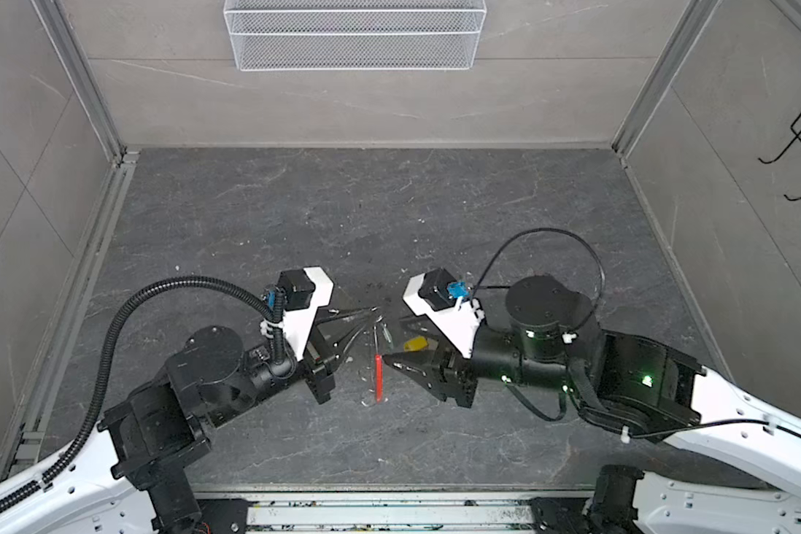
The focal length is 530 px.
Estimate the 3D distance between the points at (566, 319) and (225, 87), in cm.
88.2
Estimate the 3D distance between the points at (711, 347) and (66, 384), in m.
1.147
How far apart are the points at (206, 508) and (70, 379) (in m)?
0.328
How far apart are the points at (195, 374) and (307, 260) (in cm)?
57.9
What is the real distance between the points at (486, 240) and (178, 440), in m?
0.738
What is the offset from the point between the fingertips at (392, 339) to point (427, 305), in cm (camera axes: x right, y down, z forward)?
2.8, -6.0, -9.4
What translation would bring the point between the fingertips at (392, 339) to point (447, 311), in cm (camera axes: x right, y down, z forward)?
4.5, -5.6, -10.5
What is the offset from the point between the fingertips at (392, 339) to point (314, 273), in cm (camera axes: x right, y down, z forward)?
-8.6, -9.1, -9.2
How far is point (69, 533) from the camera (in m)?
0.568
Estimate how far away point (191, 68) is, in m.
1.095
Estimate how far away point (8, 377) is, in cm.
90.2
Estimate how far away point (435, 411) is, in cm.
85.8
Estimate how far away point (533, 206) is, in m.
1.125
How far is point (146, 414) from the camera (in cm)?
50.8
